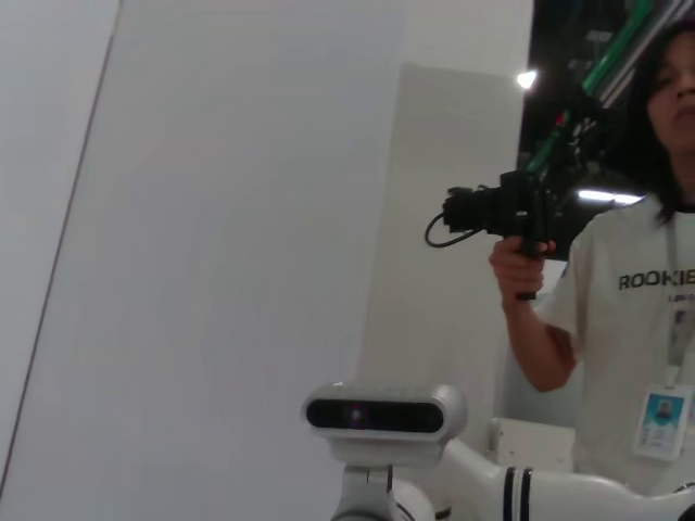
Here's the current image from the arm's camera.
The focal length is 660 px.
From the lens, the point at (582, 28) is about 4227 mm away.
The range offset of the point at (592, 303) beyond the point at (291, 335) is 345 mm.
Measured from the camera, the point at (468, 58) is 1903 mm away.
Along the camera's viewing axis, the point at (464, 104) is 1867 mm out.
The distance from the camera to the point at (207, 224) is 832 mm.
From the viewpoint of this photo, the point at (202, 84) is 873 mm away.
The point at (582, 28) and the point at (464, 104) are 2838 mm apart.
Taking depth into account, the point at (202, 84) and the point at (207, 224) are 191 mm apart.
